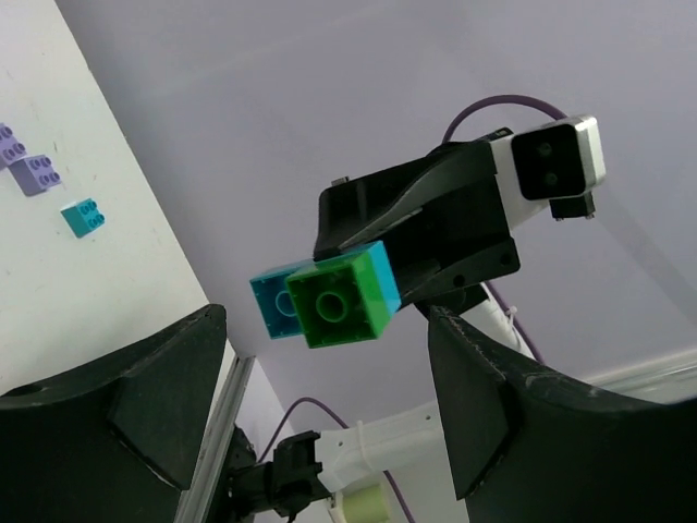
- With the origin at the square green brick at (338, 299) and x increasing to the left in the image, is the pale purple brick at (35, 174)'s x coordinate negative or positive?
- Positive
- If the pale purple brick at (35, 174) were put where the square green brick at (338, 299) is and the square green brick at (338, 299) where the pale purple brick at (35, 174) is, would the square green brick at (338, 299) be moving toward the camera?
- No
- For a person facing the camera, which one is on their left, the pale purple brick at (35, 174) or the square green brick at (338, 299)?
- The square green brick
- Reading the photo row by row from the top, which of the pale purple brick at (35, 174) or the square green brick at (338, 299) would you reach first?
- The pale purple brick
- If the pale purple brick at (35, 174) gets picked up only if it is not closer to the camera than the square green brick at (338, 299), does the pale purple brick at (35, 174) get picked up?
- Yes
